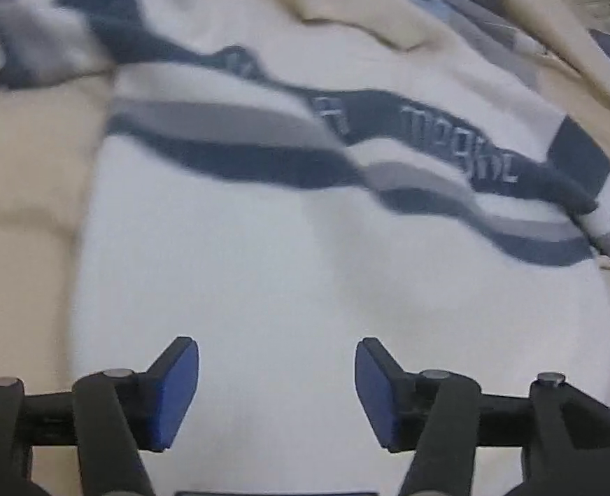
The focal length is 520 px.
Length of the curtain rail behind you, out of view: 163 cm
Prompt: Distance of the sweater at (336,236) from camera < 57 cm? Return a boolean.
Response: true

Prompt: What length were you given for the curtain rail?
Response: 163 cm

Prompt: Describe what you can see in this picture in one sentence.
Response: A white or cream sweater with grey and dark blue stripes and some lettering across it is laid out on a beige surface, with the two open fingers of my gripper in front of it.

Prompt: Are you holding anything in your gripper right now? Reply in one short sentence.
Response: No, my gripper is open with nothing between its fingers.

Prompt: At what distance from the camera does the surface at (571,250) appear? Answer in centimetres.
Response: 47.7 cm

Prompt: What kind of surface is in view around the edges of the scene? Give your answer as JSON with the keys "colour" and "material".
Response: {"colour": "beige", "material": "looks like fabric"}

